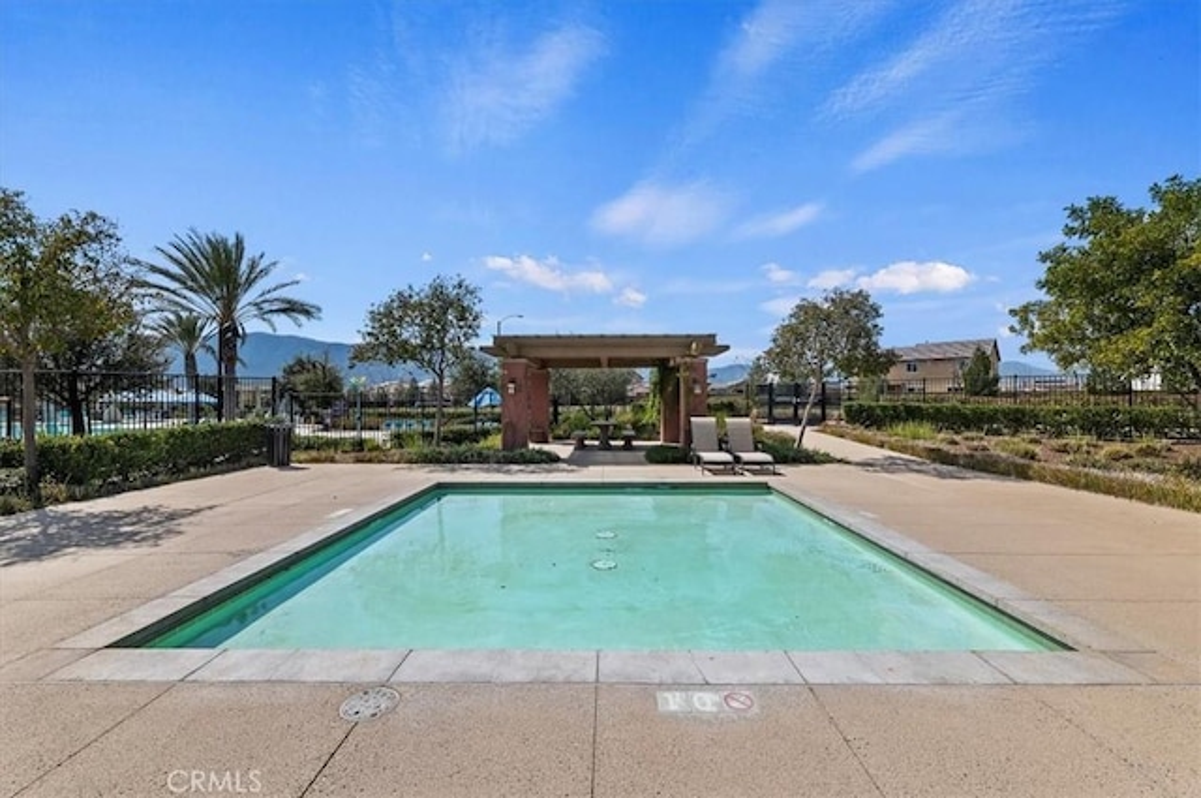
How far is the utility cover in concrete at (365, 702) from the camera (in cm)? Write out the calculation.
Edge pixels: (338, 712), (400, 696)
True span ≈ 32.4 cm
Span in the image = √((400 - 338)² + (712 - 696)²) = 64 px
Focal length ≈ 600 px
Depth = focal length × true span / span in the image = 600 × 32.4 / 64 = 303.8 cm
